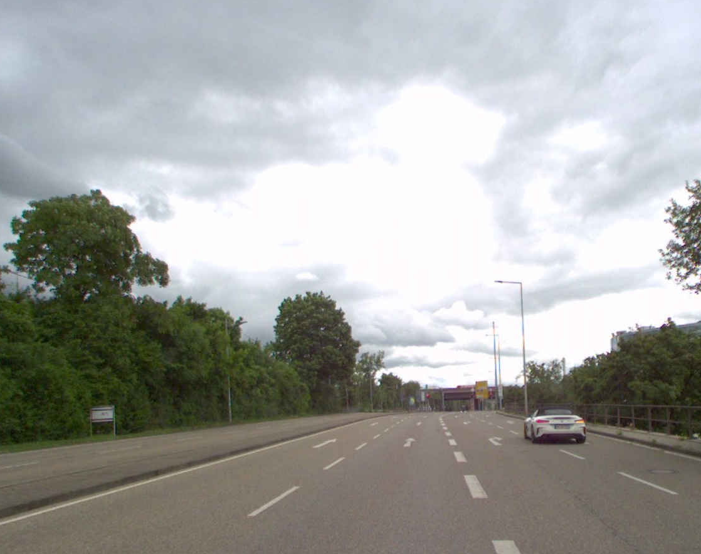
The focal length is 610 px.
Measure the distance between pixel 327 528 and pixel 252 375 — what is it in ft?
155

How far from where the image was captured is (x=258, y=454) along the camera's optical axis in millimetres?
18823

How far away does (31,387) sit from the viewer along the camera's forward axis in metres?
25.9

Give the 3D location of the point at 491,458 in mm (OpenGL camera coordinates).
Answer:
(3792, -4736, -15352)

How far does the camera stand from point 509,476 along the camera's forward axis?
1153cm

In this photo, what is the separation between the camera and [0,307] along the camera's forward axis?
93.2 ft

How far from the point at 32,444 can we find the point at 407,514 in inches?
899

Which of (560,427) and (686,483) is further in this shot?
(560,427)

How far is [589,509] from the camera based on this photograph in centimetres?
772

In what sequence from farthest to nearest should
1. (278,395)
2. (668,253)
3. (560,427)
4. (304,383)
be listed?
(304,383)
(278,395)
(560,427)
(668,253)

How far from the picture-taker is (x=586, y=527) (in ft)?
21.4

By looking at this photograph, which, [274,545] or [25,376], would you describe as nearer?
[274,545]

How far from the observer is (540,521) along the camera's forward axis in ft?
22.9

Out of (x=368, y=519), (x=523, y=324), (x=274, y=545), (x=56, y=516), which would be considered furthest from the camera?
(x=523, y=324)

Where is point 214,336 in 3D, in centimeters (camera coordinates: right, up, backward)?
(-974, -452, -4668)

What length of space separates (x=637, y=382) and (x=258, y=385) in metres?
40.0

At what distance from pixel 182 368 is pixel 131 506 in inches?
1128

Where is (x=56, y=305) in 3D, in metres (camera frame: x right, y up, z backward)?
(-15.90, -1.87, -36.52)

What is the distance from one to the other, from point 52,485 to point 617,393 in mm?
27830

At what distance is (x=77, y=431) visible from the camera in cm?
2854

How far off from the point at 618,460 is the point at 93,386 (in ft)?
82.1

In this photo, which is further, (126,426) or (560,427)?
(126,426)

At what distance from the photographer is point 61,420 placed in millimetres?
27393
